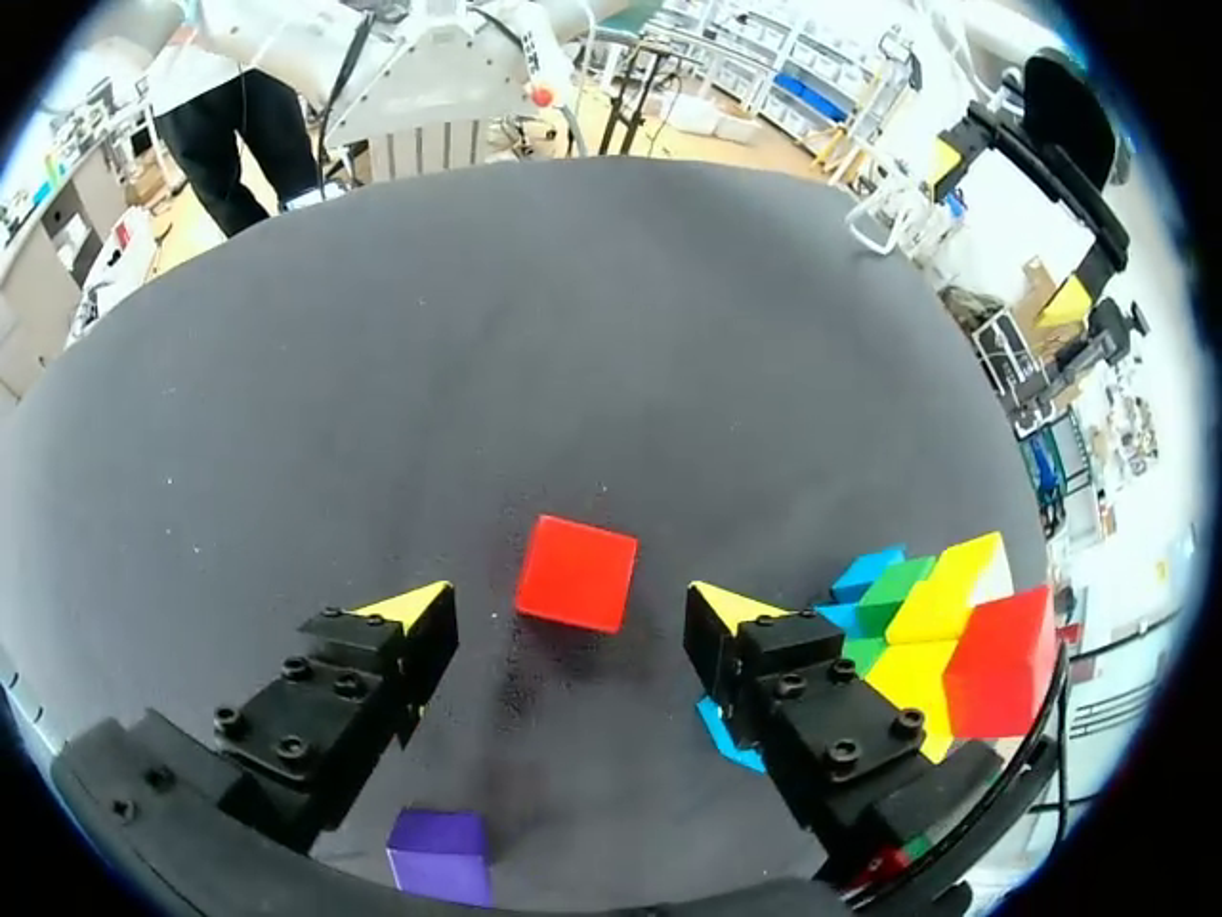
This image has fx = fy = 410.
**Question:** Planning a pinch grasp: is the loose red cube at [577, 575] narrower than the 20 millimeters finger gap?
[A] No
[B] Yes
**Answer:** [A]

